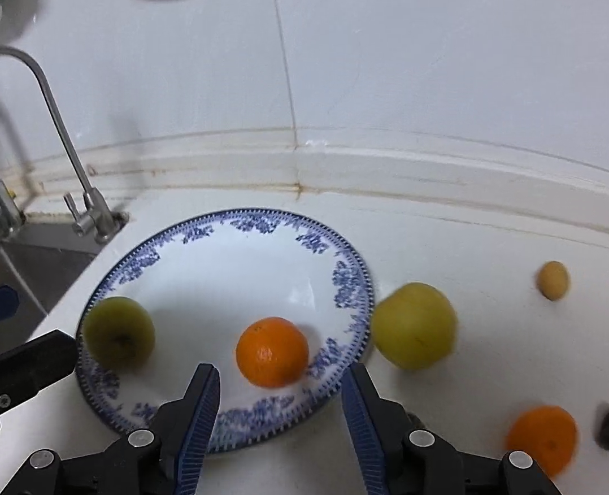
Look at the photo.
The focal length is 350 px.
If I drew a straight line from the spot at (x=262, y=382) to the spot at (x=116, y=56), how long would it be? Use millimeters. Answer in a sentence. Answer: Measured point to point, the spot at (x=262, y=382) and the spot at (x=116, y=56) are 377 mm apart.
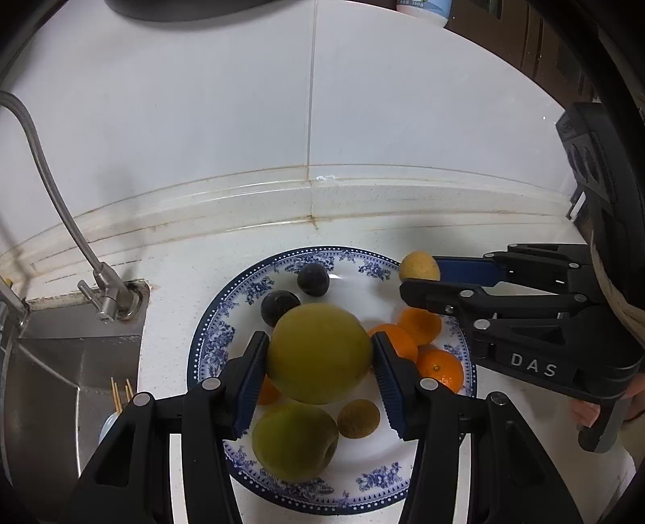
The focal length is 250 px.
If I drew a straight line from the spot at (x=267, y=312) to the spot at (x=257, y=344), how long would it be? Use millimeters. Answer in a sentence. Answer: Measured point to point, the spot at (x=267, y=312) and the spot at (x=257, y=344) are 76 mm apart.
